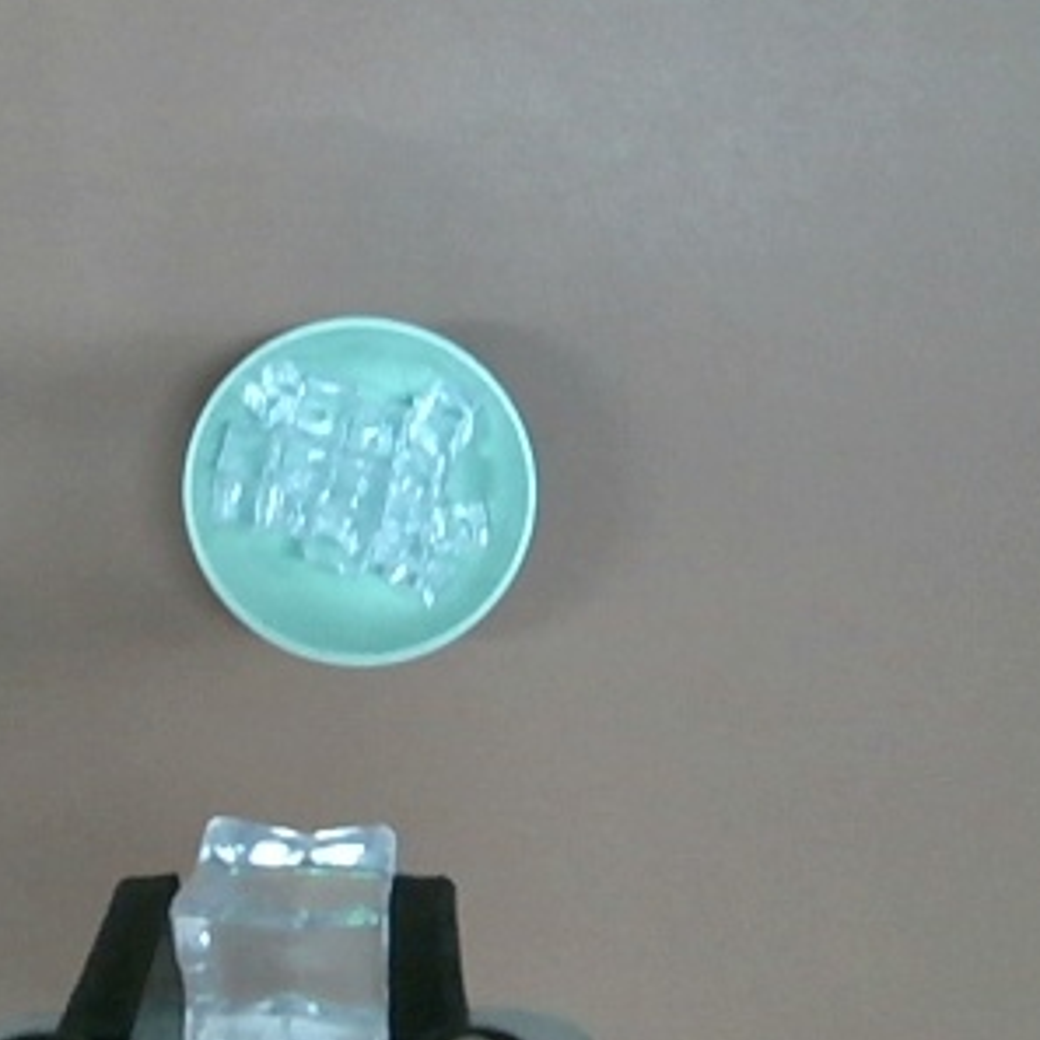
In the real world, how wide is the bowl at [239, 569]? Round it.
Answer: 14cm
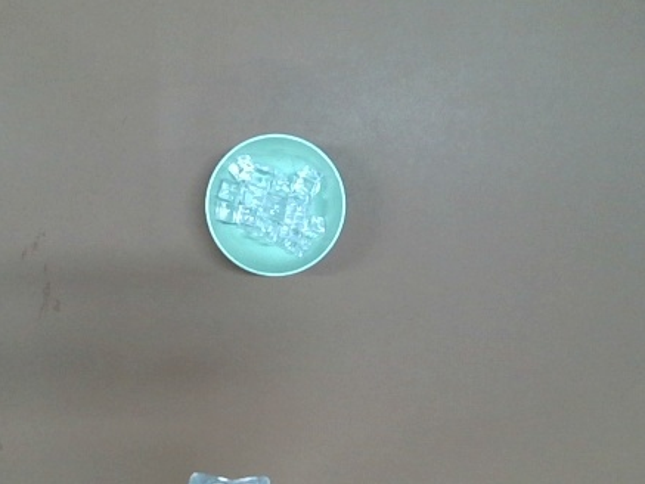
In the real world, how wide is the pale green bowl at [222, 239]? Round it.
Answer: 14cm
